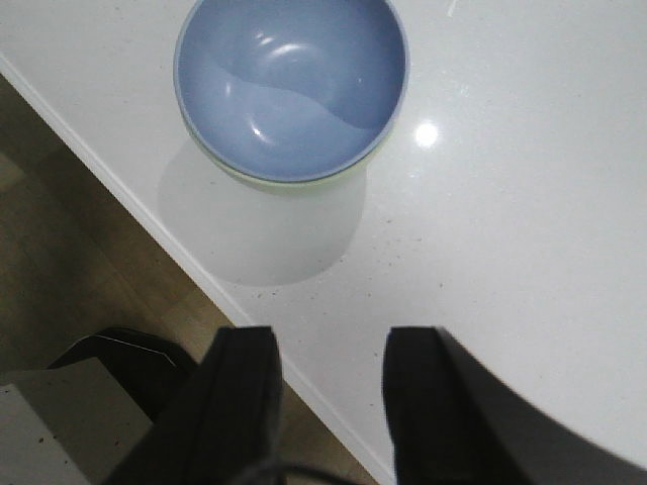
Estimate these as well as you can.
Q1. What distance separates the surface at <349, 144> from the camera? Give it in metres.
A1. 0.321 metres, roughly.

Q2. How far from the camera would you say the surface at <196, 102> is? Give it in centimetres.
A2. I'd say 30.3 centimetres.

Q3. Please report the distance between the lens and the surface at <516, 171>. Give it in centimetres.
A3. Somewhere near 35.0 centimetres.

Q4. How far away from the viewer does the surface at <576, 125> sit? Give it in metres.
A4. Roughly 0.364 metres.

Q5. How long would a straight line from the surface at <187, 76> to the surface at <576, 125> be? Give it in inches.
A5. approx 10.8 inches

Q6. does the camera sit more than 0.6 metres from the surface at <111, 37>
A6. no

